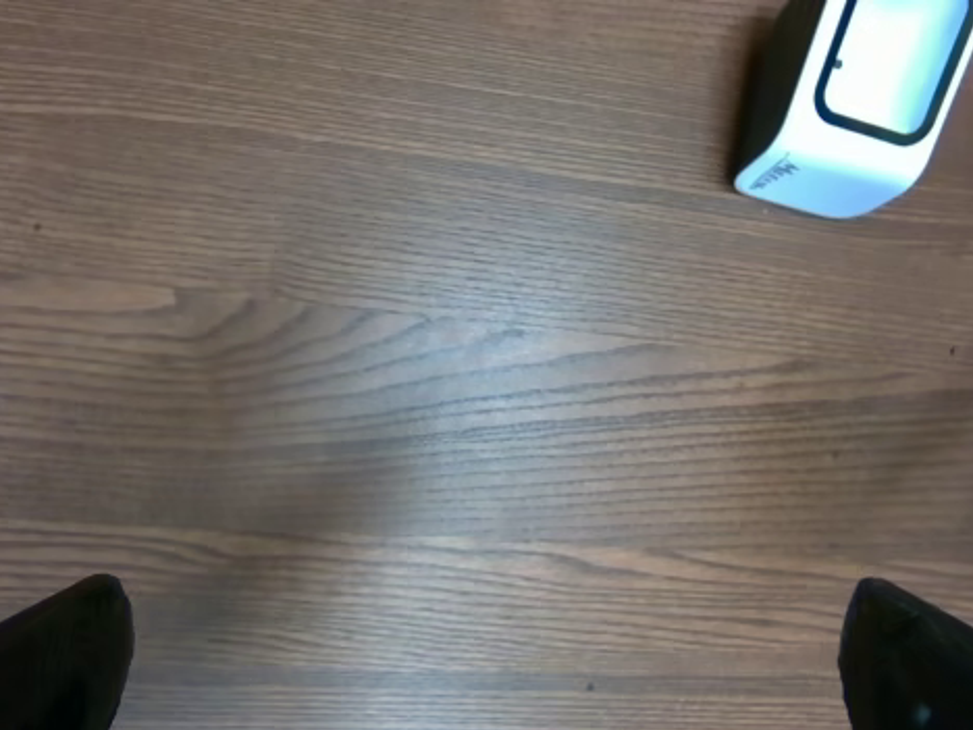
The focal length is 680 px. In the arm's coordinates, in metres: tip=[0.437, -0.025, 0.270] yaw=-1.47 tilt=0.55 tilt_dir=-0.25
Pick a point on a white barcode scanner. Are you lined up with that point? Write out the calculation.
White barcode scanner: pixel (863, 63)
Spot straight below the gripper: (370, 468)
Offset right in the picture ≈ 0.242 m
Offset up in the picture ≈ 0.211 m
Picture right, in the arm's axes = (cos(yaw), sin(yaw)) = (cos(-1.47), sin(-1.47)) = (0.101, -0.995)
Picture up, in the arm's axes = (-sin(yaw), cos(yaw)) = (0.995, 0.101)
Move = offset right * picture right + offset up * picture up = 0.242 * (0.101, -0.995) + 0.211 * (0.995, 0.101) = (0.234, -0.219) m
Goal = tip + move = (0.437, -0.025) + (0.234, -0.219) = (0.671, -0.244) m
Length of the move = sqrt(0.234^2 + (-0.219)^2) = 0.320 m
Lined up (within 0.02 m)? 0.320 >= 0.02, so no
